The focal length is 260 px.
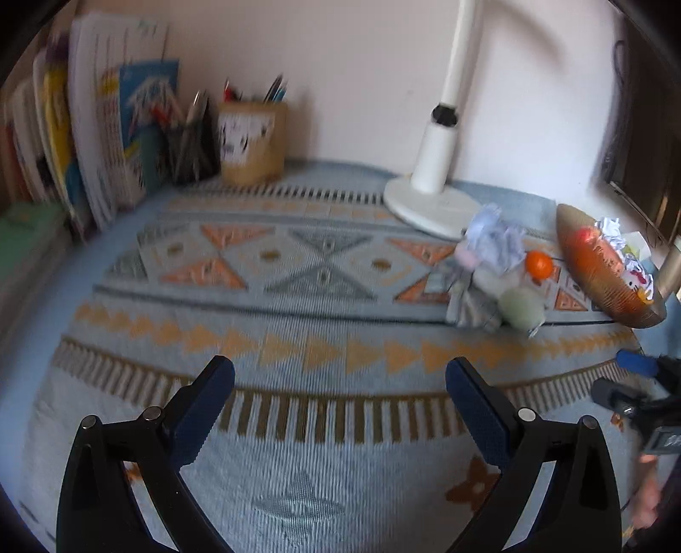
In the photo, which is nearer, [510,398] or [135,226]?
[510,398]

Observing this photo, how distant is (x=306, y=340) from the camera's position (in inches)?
6.45

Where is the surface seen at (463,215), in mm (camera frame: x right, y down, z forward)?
(160, -88, 297)

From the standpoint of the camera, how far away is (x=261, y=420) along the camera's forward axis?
0.122 meters

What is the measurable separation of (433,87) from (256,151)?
269 mm

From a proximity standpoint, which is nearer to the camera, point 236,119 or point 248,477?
point 248,477

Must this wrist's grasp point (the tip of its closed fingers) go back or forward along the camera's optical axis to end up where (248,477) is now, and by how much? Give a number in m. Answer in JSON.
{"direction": "back", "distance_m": 0.033}

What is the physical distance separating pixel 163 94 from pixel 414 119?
1.243ft

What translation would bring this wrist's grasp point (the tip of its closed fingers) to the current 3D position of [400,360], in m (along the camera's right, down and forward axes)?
(0.041, 0.014, 0.029)

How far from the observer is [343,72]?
279 mm

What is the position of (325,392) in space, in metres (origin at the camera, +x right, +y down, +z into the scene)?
(-0.007, 0.061, 0.139)

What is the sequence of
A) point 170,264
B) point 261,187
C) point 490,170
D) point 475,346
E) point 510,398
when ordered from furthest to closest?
point 490,170 → point 261,187 → point 170,264 → point 475,346 → point 510,398

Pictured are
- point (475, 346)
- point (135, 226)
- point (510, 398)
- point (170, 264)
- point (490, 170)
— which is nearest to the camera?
point (510, 398)

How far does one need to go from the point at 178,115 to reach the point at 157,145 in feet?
0.195

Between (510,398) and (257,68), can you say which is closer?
(510,398)

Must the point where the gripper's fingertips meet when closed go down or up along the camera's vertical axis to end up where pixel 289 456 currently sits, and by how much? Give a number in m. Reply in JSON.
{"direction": "down", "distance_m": 0.052}

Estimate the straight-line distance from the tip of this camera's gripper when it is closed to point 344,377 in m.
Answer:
0.027

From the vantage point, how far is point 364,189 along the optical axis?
34.3 centimetres

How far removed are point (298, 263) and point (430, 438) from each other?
16.5cm

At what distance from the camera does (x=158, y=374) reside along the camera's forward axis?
0.128 m

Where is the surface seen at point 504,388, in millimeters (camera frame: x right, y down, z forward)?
(117, 73, 146)

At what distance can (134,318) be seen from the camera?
0.154 metres

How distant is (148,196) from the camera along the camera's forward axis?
29.7cm

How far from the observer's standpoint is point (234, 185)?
12.64 inches

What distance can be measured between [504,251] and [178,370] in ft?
0.793

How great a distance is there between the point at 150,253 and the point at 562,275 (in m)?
0.497

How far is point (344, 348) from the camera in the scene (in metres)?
0.163
